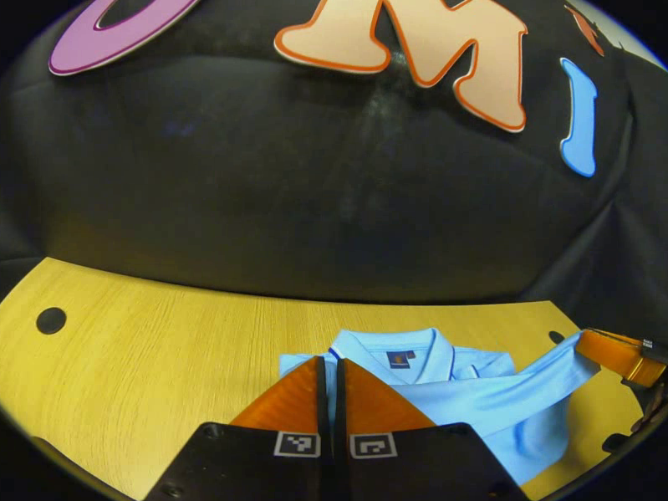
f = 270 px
the spot at pixel (201, 298) depth (from camera) = 30.7 cm.
dist the spot at pixel (506, 93) to the spot at pixel (152, 339) = 53.4 cm.
measured depth of the spot at pixel (541, 246) = 36.9 cm.
distance camera to the spot at pixel (182, 242) = 27.3 cm.
the spot at pixel (281, 88) depth (from camera) = 19.9 cm.
the spot at pixel (281, 88)–the spot at pixel (541, 246) distance = 47.6 cm.
closest to lens, the spot at pixel (506, 93) or the spot at pixel (232, 94) = The spot at pixel (232, 94).
